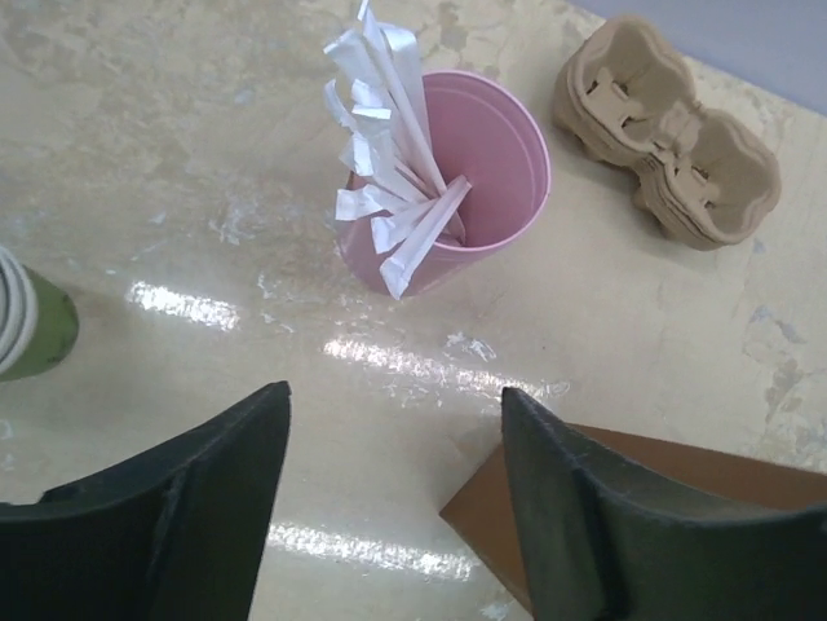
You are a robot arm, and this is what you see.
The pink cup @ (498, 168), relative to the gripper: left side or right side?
right
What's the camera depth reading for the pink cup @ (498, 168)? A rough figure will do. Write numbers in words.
three hundred forty millimetres
